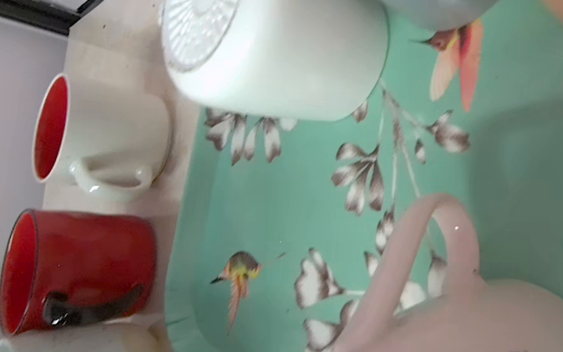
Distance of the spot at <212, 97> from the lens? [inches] 8.2 inches
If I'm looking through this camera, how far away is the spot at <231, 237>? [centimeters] 33.2 centimeters
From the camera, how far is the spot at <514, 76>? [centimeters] 17.1 centimeters
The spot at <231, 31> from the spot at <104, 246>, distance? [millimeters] 262 millimeters
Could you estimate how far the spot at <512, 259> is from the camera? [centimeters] 16.5 centimeters
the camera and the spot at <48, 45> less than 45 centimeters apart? no
